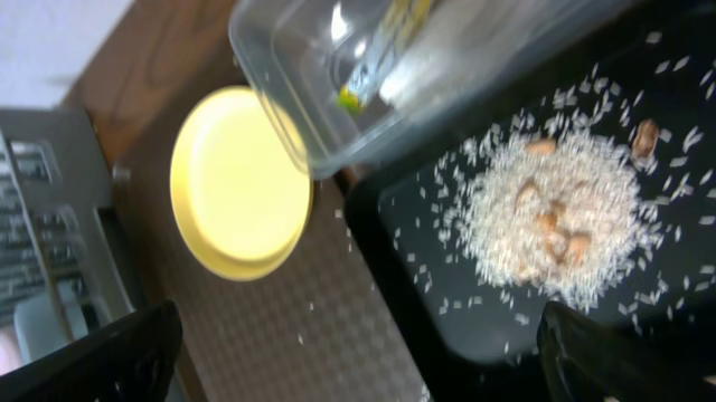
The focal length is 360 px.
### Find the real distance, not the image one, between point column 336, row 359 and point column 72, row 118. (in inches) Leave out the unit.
18.6

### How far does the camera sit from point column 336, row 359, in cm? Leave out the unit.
33.1

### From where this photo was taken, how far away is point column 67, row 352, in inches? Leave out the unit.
2.6

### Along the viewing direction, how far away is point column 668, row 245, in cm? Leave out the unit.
21.7

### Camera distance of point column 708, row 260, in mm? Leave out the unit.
209

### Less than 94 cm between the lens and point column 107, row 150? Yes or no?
Yes.

